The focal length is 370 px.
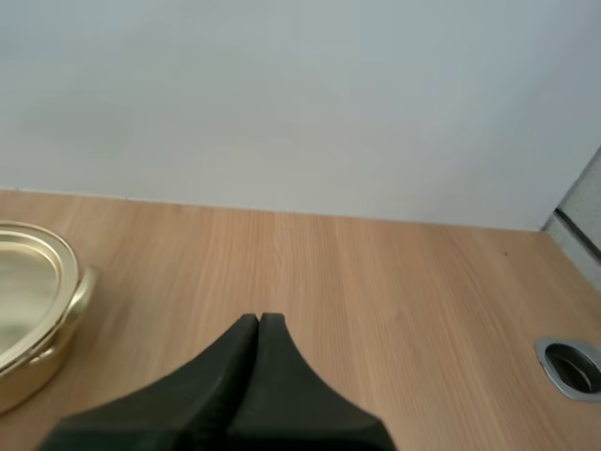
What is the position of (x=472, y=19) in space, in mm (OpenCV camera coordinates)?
(169, -209, 358)

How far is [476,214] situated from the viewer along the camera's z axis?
527mm

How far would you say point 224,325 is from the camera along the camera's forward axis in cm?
36.2

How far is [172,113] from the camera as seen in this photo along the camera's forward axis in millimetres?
413

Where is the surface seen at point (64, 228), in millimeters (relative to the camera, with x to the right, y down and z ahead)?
(-288, -1, 435)

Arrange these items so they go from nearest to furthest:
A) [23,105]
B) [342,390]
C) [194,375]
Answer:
1. [194,375]
2. [342,390]
3. [23,105]

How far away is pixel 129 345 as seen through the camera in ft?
1.09

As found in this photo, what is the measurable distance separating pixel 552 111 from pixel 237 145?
377mm

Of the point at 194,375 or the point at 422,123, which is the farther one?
the point at 422,123

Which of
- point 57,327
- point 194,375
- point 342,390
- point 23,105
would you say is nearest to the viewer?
point 194,375

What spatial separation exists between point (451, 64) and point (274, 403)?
1.370ft

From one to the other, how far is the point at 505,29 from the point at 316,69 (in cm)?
19.4

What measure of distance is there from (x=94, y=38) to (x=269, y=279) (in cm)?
30.5

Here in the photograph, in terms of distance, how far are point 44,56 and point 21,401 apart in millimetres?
327

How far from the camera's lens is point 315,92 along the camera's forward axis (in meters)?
0.40

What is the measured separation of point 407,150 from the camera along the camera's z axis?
0.45 meters

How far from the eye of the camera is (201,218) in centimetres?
48.0

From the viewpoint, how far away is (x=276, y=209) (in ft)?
1.67

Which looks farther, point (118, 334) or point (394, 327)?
point (394, 327)

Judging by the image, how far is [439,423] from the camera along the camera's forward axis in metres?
0.31

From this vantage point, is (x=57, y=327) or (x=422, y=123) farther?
(x=422, y=123)

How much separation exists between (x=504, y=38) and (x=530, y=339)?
0.32m

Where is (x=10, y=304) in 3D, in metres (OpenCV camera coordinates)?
(-0.220, 0.057, 0.271)
